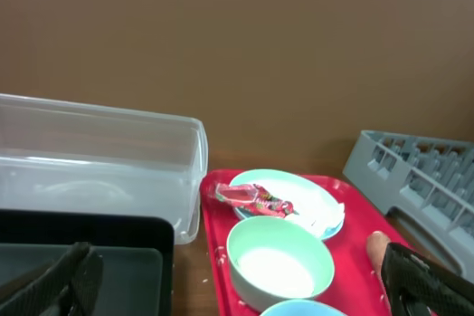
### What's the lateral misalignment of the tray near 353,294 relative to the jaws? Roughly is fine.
5in to the right

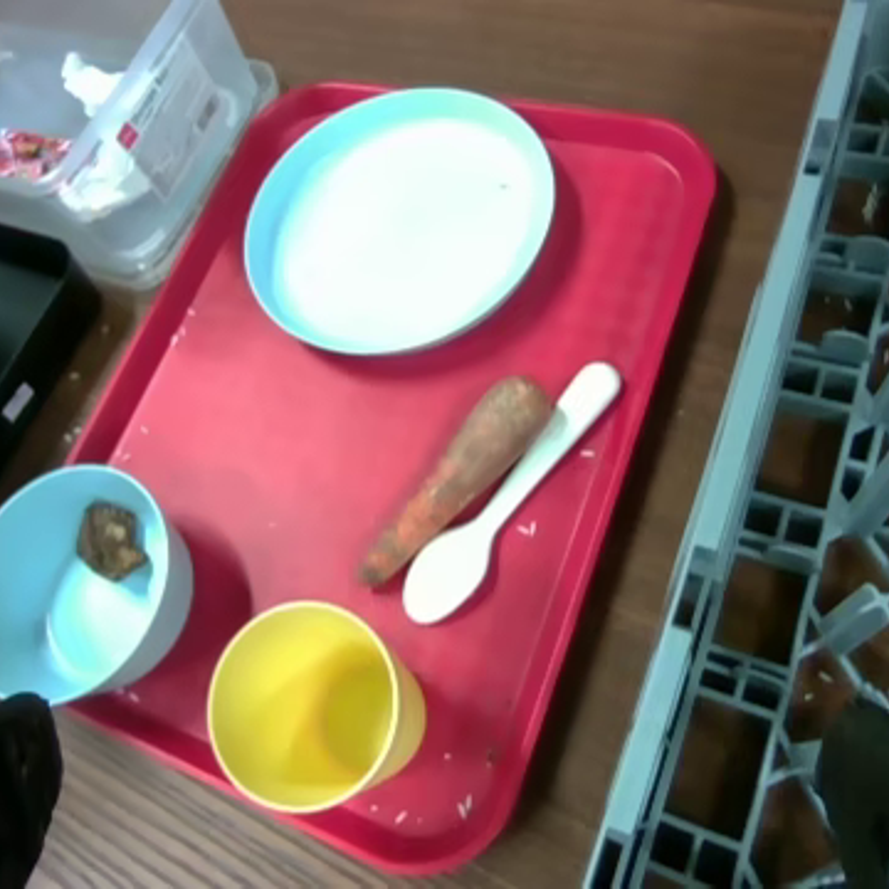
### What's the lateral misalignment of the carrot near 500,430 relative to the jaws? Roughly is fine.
1in to the right

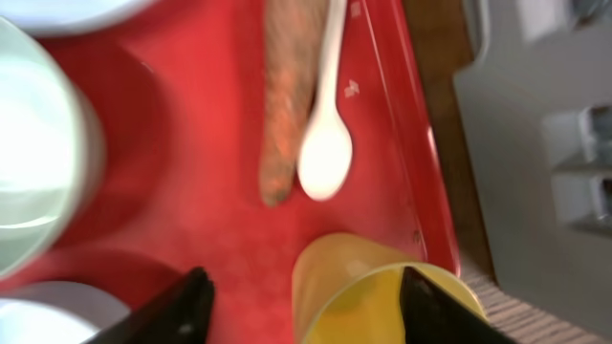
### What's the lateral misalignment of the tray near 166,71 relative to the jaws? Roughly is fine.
3in to the left

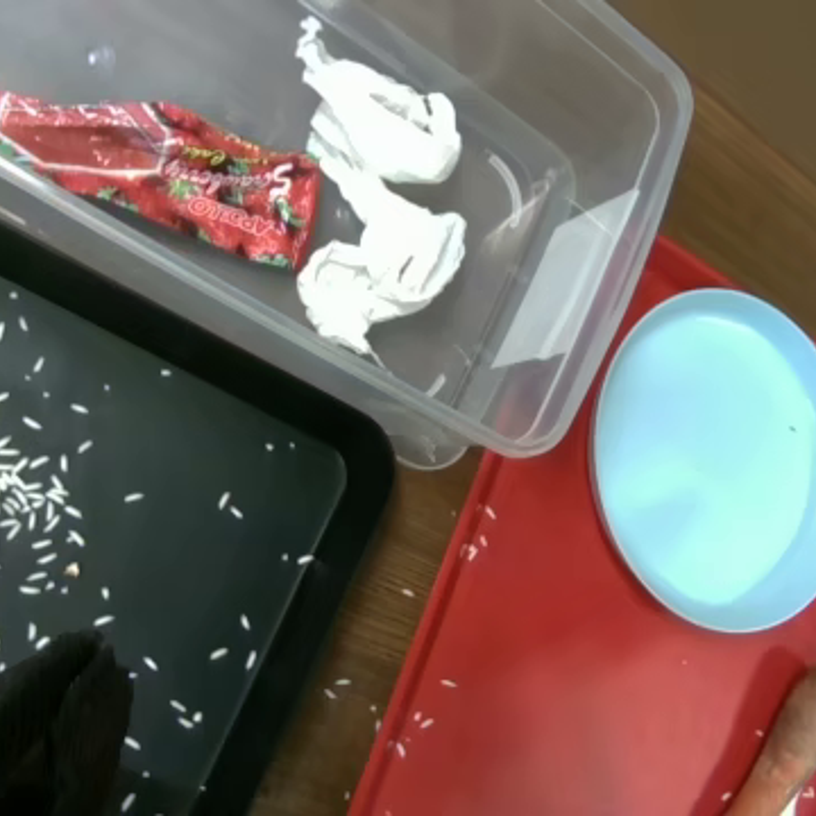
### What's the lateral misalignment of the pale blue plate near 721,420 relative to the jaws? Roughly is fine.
5in to the right

